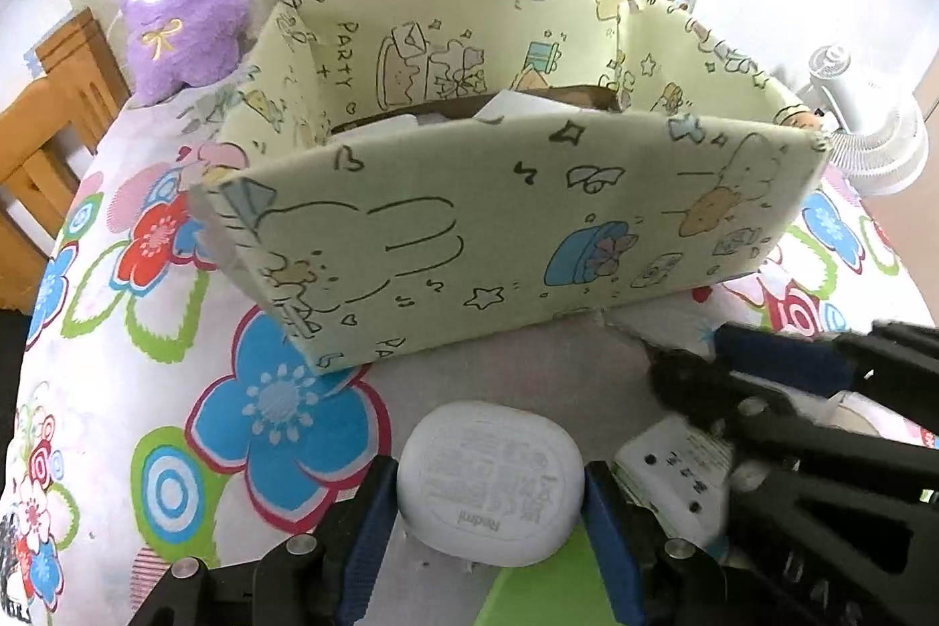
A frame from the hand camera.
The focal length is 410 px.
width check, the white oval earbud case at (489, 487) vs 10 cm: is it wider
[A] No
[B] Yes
A
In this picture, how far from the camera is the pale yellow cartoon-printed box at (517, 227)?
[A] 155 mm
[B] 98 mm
B
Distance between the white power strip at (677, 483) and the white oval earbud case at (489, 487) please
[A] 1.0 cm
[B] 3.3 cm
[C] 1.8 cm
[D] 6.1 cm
D
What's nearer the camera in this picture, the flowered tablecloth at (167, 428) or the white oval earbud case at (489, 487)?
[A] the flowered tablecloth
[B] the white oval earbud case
B
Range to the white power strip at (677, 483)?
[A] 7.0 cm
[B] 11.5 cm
B
